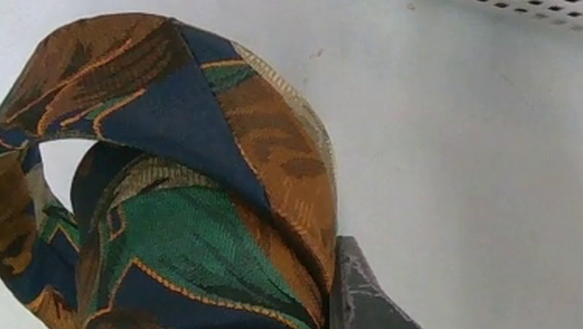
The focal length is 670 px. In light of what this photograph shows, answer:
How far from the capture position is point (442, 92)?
12.69 inches

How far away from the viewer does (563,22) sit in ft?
1.053

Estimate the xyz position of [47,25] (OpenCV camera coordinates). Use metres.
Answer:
(-0.102, -0.059, 0.288)

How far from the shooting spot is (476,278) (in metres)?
0.296

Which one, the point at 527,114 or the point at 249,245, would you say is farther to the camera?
the point at 527,114

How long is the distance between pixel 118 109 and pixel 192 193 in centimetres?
1.8

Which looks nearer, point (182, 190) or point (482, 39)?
point (182, 190)

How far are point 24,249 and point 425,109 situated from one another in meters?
0.209

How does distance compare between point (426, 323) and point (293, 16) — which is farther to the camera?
point (293, 16)

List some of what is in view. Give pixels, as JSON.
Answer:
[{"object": "patterned tie", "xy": [167, 187]}]

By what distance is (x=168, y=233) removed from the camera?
0.099 m

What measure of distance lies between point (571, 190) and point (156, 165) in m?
0.267

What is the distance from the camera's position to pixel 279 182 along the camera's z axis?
10.1 cm

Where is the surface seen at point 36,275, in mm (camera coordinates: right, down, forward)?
(-58, 26, 157)

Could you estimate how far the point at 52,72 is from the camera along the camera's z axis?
0.115m

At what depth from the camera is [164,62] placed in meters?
0.108

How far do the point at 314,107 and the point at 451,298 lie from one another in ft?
0.344

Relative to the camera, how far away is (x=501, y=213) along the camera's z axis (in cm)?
30.9
